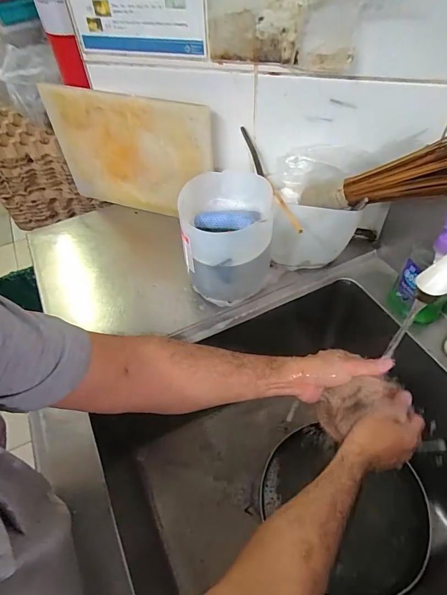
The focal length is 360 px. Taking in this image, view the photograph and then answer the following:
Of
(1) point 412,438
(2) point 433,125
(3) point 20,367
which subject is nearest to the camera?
(3) point 20,367

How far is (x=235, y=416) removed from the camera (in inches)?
32.34

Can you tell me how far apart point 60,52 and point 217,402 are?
2.526ft

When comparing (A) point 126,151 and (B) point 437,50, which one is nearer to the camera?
(B) point 437,50

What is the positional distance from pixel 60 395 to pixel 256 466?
22.15 inches

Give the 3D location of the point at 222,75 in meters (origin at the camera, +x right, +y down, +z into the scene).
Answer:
(-0.001, -0.361, 0.589)

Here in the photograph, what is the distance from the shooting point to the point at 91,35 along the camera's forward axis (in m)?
0.596

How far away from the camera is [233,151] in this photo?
68.1cm

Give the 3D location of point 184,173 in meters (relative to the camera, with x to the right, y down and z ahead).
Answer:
(-0.077, -0.245, 0.716)

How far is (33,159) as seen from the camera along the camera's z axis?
87.5 cm

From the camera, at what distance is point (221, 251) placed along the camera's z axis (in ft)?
1.778

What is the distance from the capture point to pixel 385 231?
0.674 meters

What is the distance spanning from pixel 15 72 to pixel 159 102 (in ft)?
1.509

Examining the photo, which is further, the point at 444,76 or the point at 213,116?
the point at 213,116

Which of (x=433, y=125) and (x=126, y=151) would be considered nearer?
(x=433, y=125)

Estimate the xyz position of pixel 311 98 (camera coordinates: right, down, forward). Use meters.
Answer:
(0.141, -0.319, 0.581)

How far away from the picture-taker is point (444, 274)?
0.341 metres

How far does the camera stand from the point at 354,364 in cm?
46.8

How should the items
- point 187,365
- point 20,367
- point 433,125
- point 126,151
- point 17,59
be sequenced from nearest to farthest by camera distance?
point 20,367 → point 187,365 → point 433,125 → point 126,151 → point 17,59

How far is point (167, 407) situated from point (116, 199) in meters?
0.593

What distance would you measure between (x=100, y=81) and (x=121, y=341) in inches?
20.21

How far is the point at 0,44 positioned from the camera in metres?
1.087

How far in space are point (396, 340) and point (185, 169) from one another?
0.496 meters
